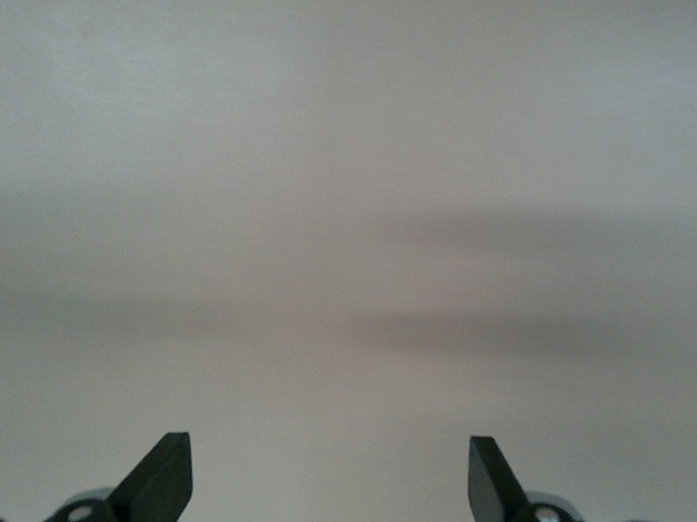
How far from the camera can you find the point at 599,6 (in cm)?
32.6

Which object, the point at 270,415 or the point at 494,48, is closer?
the point at 494,48

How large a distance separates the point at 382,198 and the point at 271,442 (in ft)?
0.795

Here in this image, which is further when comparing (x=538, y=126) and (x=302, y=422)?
(x=302, y=422)

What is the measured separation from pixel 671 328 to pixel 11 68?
556mm

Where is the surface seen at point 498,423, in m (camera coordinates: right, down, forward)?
(0.135, 0.147, 0.415)

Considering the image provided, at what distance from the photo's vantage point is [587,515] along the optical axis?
0.437 m

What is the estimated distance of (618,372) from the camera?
1.306 ft

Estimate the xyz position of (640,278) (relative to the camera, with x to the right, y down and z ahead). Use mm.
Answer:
(239, 15, 376)

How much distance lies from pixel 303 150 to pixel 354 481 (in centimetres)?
30.2

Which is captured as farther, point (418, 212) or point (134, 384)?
point (134, 384)

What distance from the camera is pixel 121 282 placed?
39.3 centimetres

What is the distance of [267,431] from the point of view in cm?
42.5

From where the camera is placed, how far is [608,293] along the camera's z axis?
380 mm

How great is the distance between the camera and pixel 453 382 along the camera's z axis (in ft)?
1.331

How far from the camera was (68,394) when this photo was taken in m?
0.422

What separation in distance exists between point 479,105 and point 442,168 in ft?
0.172

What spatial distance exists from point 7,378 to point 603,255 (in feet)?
1.702

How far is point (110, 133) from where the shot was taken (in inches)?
14.28

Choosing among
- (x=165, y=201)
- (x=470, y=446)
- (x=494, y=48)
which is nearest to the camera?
(x=470, y=446)

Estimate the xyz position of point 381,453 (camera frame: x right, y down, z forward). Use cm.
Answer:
(3.0, 17.6, 42.6)

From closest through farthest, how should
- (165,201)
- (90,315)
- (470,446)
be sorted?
(470,446) < (165,201) < (90,315)

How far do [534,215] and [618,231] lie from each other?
0.229 feet
